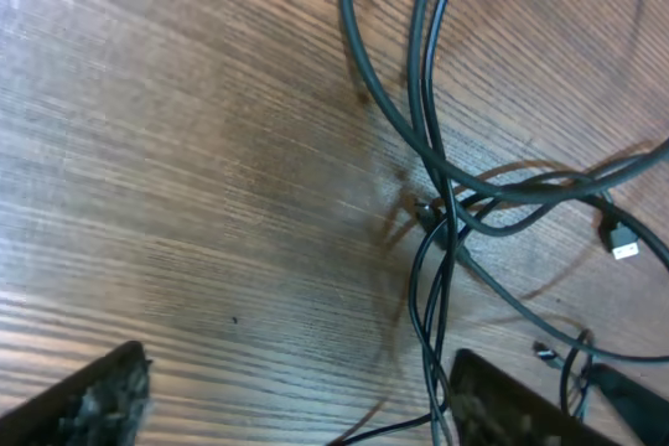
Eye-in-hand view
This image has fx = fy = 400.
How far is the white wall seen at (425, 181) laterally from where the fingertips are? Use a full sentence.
This photo doesn't show any white wall.
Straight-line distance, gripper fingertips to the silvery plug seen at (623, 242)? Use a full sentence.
The gap from the gripper tips to the silvery plug seen at (623, 242) is around 22.5 centimeters.
